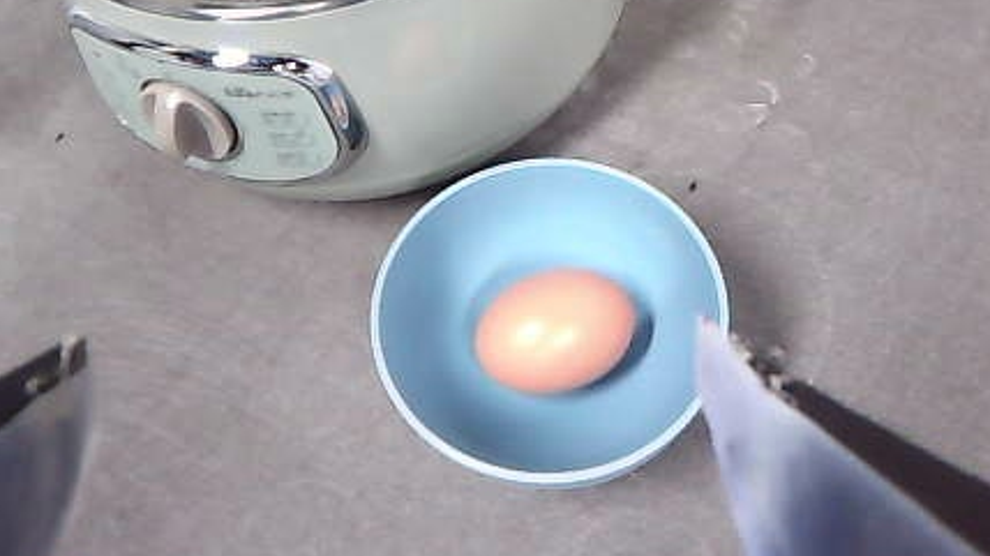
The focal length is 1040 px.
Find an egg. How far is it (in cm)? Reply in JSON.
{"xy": [555, 331], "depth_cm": 36.5}
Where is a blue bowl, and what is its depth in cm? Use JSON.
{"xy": [518, 220], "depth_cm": 39.6}
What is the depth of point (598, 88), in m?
0.468
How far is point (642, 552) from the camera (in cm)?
35.6
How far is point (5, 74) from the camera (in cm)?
54.1
